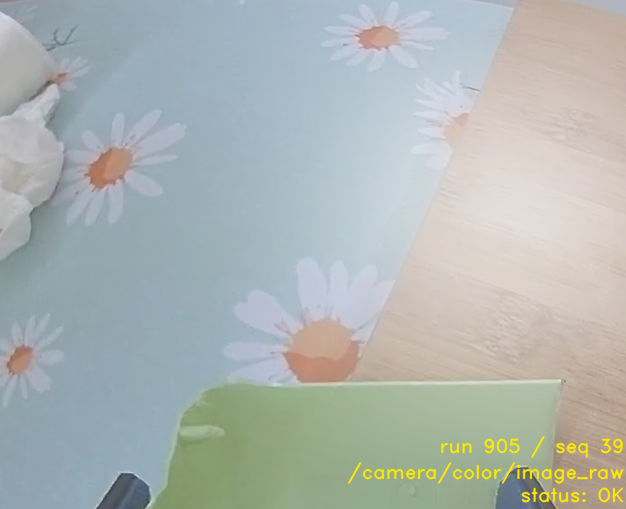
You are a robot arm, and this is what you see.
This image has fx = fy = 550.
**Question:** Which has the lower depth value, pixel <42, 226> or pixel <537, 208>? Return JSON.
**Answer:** {"value": "pixel <537, 208>"}

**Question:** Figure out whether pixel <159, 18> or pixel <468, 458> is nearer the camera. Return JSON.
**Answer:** {"value": "pixel <468, 458>"}

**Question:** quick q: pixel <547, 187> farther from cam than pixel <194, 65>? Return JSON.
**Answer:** {"value": false}

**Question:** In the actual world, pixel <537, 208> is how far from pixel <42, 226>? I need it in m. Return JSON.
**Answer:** {"value_m": 0.195}

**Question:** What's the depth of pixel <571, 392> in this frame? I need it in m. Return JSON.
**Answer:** {"value_m": 0.125}

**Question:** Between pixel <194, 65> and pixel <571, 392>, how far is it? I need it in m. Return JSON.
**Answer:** {"value_m": 0.221}

